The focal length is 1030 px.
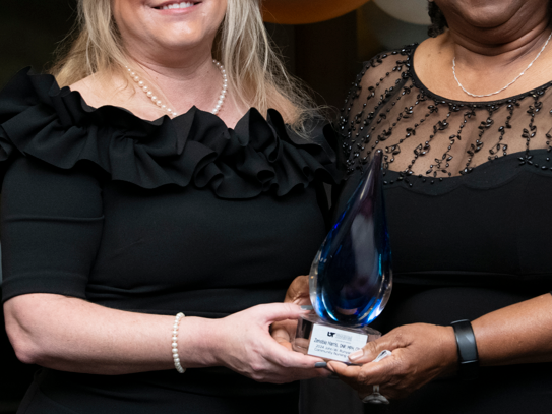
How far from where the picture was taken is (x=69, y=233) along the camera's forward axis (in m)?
1.50

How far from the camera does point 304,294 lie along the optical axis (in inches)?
60.4

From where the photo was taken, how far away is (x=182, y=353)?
4.75 feet

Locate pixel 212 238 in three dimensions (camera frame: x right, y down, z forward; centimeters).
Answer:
(-9, 5, 154)

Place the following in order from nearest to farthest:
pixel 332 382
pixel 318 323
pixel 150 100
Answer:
pixel 318 323 < pixel 150 100 < pixel 332 382

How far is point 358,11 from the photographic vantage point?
2754mm

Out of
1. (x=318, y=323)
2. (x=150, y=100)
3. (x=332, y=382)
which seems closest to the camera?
(x=318, y=323)

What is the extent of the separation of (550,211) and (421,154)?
237 millimetres

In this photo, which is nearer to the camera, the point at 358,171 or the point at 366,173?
the point at 366,173

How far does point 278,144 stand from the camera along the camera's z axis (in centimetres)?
164

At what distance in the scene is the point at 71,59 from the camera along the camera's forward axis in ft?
5.59

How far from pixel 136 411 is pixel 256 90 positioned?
570 mm

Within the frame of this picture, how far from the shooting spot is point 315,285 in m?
1.40

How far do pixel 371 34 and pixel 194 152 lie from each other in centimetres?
130

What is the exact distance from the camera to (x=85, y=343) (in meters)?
1.47

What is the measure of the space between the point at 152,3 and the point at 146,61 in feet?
0.35

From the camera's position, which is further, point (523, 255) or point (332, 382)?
point (332, 382)

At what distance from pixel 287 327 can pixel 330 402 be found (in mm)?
1533

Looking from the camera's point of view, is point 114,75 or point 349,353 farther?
point 114,75

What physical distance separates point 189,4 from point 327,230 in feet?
1.41

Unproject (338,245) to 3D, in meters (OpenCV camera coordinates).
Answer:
(0.08, 0.05, 1.38)

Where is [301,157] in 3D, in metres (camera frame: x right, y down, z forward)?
(0.04, -0.08, 1.64)

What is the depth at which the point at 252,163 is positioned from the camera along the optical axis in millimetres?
1586
